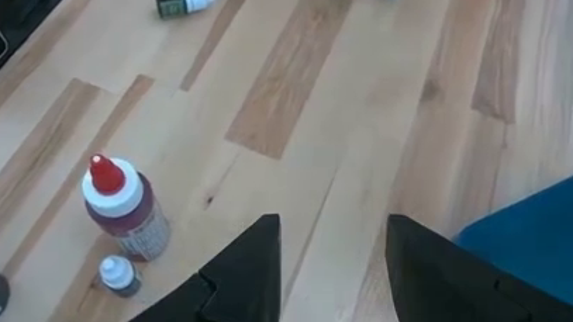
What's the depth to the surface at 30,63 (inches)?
14.3 inches
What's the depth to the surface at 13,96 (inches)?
13.8 inches
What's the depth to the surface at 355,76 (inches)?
15.4 inches
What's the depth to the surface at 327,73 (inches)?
15.4 inches
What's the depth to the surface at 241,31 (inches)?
15.8 inches
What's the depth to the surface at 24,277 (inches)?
11.6 inches
